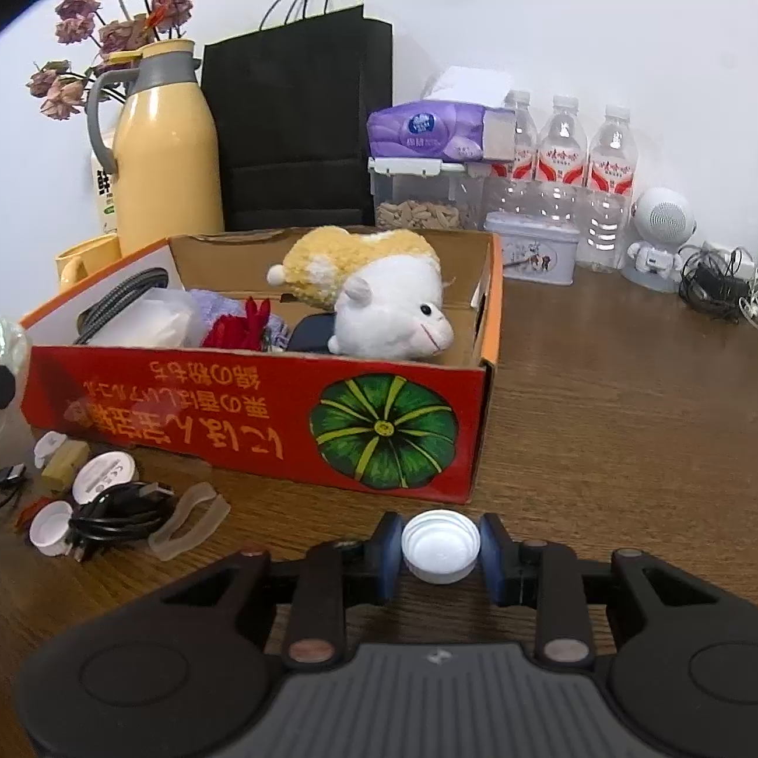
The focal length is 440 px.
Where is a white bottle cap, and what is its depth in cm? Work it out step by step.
Position in the image: (440, 546)
Edges: (441, 509), (441, 585)
Apparent size = 585 - 509 = 76 px
Real size ≈ 2.6 cm
Depth = focal length · real size / apparent size = 440 · 2.6 / 76 = 15.1 cm
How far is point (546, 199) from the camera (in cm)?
47.2
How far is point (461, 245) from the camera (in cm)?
33.3
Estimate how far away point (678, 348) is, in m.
0.345
